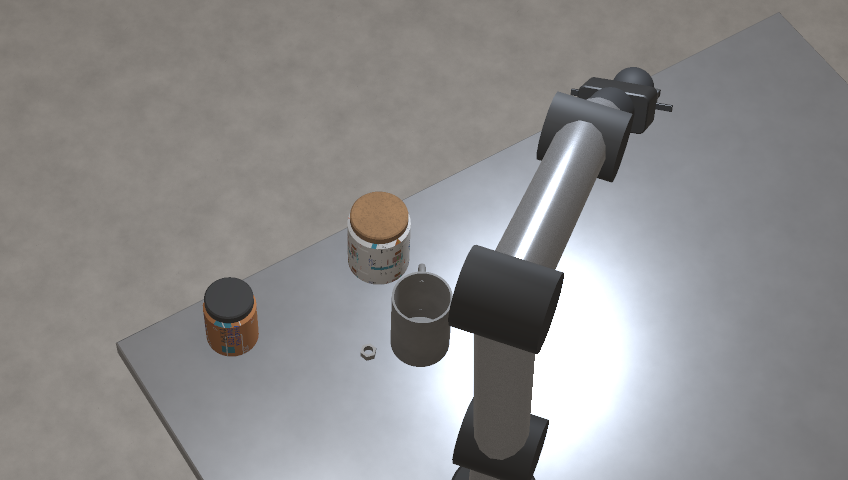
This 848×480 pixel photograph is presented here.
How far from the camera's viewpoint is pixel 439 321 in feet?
8.03

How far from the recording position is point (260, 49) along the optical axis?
12.026ft

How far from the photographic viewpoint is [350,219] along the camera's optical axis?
99.52 inches

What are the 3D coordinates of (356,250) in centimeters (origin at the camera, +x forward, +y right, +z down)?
(254.9, -9.1, 1.4)

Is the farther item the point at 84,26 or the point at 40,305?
the point at 84,26

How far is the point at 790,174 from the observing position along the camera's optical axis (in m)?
2.73

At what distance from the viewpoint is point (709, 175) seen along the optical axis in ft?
8.94

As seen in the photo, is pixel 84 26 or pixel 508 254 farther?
pixel 84 26

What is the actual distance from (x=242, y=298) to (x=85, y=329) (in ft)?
2.97

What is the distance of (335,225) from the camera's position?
11.278ft

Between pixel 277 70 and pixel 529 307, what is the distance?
6.115 feet

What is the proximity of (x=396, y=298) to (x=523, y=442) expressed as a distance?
351 millimetres

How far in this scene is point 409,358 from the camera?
2.52 metres

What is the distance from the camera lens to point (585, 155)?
2.15 meters

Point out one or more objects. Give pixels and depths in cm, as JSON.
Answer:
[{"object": "jar", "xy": [379, 238], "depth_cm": 251.1}]

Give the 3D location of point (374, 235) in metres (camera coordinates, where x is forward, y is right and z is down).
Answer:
(2.512, -0.066, -0.006)

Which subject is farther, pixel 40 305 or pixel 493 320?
pixel 40 305

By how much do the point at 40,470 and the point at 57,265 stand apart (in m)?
0.41
